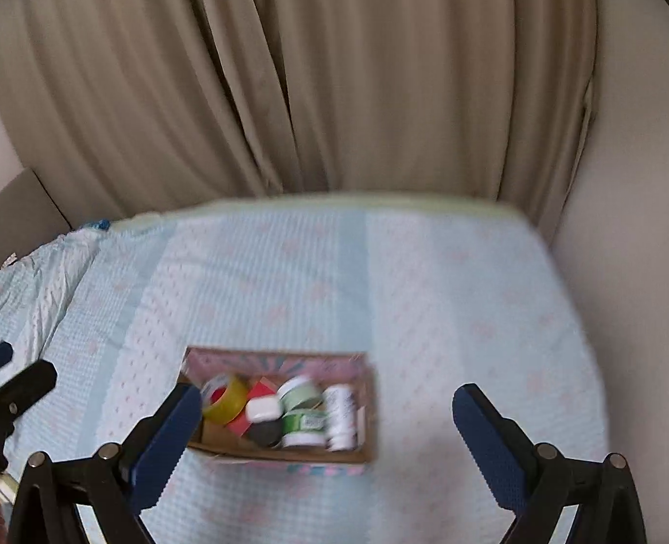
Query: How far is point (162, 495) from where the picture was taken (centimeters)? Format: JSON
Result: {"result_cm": 34.7}
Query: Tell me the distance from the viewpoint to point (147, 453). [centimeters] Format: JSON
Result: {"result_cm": 6.0}
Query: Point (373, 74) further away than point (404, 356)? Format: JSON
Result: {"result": true}
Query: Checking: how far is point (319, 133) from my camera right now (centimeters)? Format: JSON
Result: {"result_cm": 80.6}
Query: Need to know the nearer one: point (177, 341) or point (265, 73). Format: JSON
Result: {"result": "point (177, 341)"}
